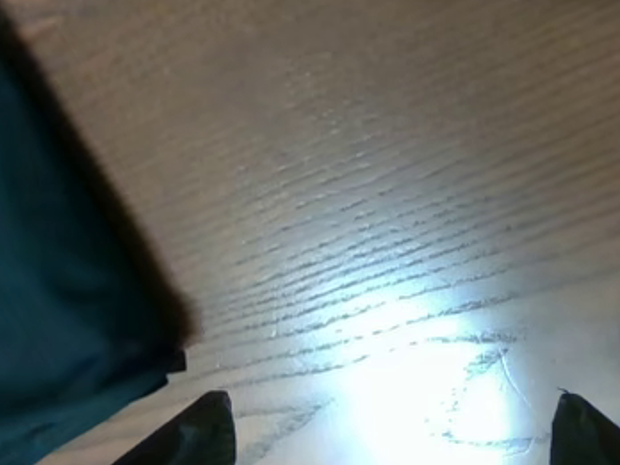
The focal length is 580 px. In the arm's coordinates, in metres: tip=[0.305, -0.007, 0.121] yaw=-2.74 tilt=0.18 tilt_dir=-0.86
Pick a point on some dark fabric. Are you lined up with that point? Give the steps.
Dark fabric: at (4, 335)
Going straight down, the gripper lands at: (415, 230)
Offset right in the picture ≈ -0.165 m
Offset up in the picture ≈ -0.044 m
Picture right, in the arm's axes = (cos(yaw), sin(yaw)) = (cos(-2.74), sin(-2.74)) = (-0.920, -0.391)
Picture up, in the arm's axes = (-sin(yaw), cos(yaw)) = (0.391, -0.920)
Move = offset right × picture right + offset up × picture up = -0.165 × (-0.920, -0.391) + (-0.044) × (0.391, -0.920) = (0.135, 0.105) m
Goal = tip + move = (0.305, -0.007) + (0.135, 0.105) = (0.440, 0.098) m
Length of the move = √(0.135² + 0.105²) = 0.171 m
Lined up (within 0.02 m)? 0.171 ≥ 0.02, so no
